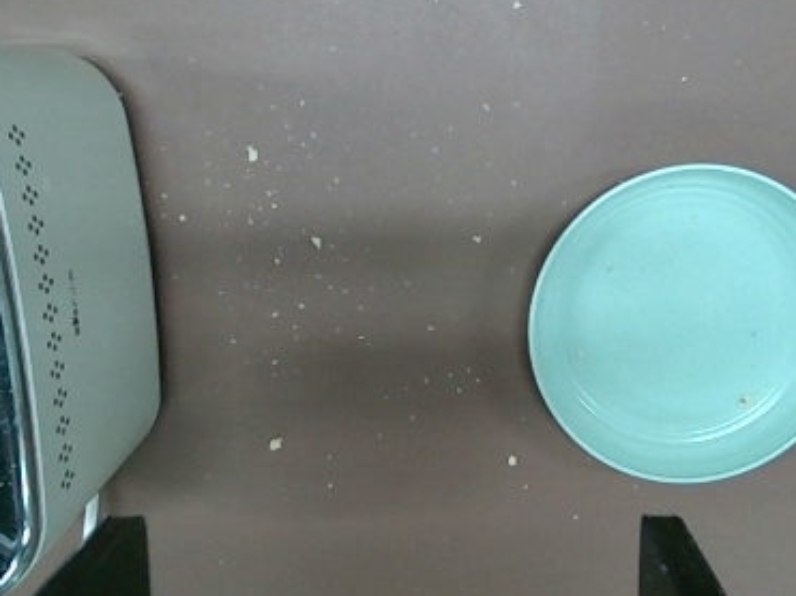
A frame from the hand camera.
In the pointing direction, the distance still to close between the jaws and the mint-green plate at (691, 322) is 13.8 in.
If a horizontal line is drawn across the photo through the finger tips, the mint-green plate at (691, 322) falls above it.
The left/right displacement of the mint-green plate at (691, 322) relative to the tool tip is 6.3 in to the right.
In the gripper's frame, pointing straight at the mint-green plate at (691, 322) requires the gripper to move down.
